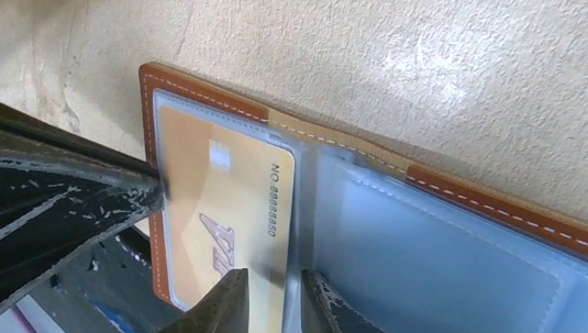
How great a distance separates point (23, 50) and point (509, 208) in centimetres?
21.4

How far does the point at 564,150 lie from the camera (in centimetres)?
9.5

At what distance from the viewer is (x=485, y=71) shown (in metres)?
0.099

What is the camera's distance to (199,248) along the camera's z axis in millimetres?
170

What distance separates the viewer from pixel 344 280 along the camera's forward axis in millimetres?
132

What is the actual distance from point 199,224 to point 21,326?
29.1cm

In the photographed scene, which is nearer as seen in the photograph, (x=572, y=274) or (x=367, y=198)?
(x=572, y=274)

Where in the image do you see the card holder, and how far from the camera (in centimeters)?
(508, 218), 10.0 centimeters

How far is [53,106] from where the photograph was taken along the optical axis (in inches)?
8.59

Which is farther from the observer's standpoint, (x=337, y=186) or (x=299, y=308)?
(x=299, y=308)

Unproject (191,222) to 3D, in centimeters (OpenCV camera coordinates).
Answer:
(-3.6, 2.0, 16.7)

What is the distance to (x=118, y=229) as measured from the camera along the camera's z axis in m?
0.156

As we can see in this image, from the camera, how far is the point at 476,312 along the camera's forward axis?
10.7cm

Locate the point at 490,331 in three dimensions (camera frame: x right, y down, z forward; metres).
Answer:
(0.044, 0.037, 0.106)

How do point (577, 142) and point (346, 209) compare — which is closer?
point (577, 142)

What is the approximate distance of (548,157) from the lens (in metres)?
0.097

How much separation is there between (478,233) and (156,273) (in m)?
0.139

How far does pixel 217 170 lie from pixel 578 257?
9.9 centimetres
